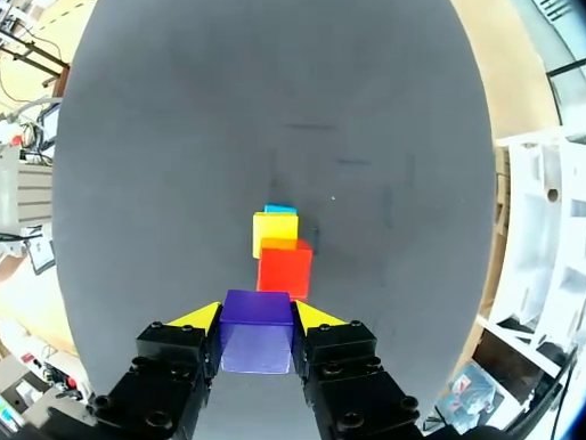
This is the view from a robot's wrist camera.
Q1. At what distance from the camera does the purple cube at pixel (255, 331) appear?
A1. ~9.0 cm.

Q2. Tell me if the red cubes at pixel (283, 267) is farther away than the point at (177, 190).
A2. No.

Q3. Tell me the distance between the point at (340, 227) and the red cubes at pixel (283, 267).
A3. ~13.5 cm.

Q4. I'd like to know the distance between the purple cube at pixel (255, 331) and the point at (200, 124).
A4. ~22.4 cm.

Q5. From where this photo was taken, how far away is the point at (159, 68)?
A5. ~22.0 cm.

